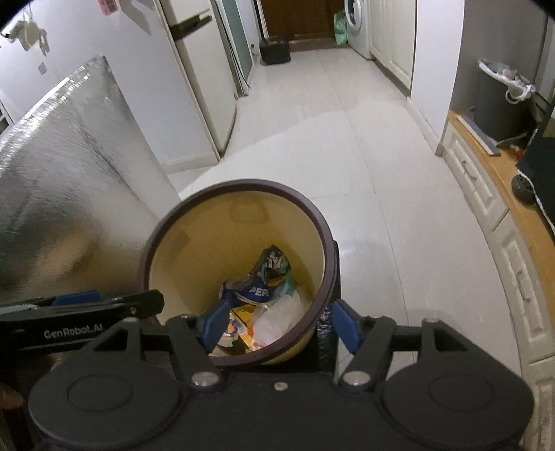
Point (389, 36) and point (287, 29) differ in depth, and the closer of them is point (389, 36).
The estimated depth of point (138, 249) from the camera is 40.3 centimetres.
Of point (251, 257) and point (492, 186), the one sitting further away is point (492, 186).
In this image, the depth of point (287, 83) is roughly 162.6 centimetres.
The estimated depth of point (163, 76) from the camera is 79.4 centimetres.
